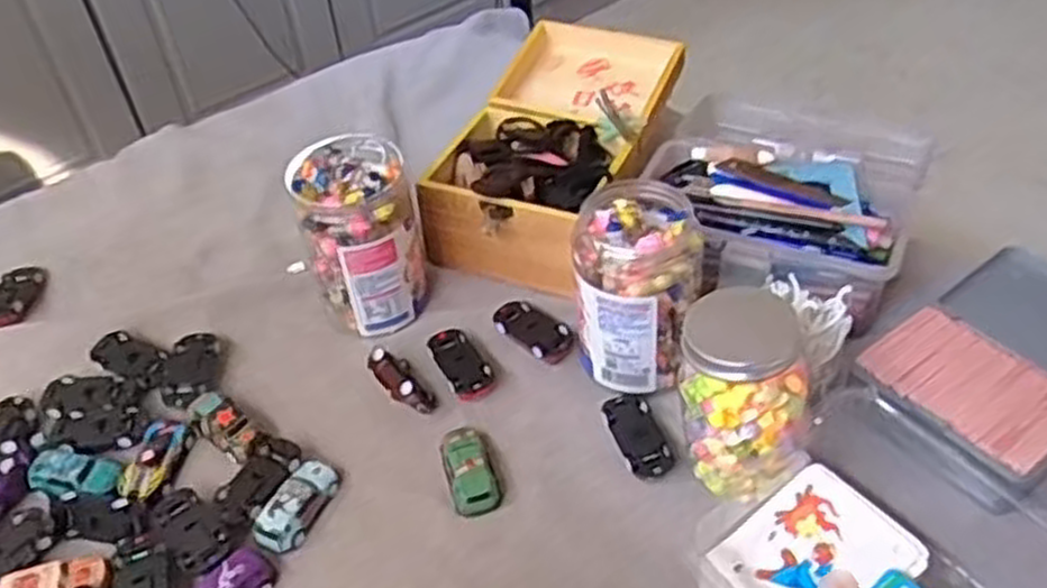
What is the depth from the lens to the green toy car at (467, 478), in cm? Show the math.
Edges: (457, 427), (482, 514)
Real size parallel to the image plane ~ 5.8 cm
Size in the image = sqrt((482 - 457)**2 + (514 - 427)**2) = 91 px
Focal length ~ 900 px
Distance = focal length * real size / size in the image = 900 * 5.8 / 91 = 57.4 cm
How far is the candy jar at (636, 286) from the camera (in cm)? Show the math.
Edges: (639, 179), (639, 394)
Real size parallel to the image plane ~ 14.5 cm
Size in the image = 394 - 179 = 215 px
Distance = focal length * real size / size in the image = 900 * 14.5 / 215 = 60.7 cm
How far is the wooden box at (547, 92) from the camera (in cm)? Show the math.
Edges: (613, 31), (475, 274)
Real size parallel to the image plane ~ 23.7 cm
Size in the image = sqrt((613 - 475)**2 + (274 - 31)**2) = 279 px
Distance = focal length * real size / size in the image = 900 * 23.7 / 279 = 76.5 cm
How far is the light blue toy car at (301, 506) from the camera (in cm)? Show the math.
Edges: (323, 461), (264, 549)
Real size parallel to the image plane ~ 6.7 cm
Size in the image = sqrt((323 - 264)**2 + (549 - 461)**2) = 106 px
Distance = focal length * real size / size in the image = 900 * 6.7 / 106 = 56.9 cm
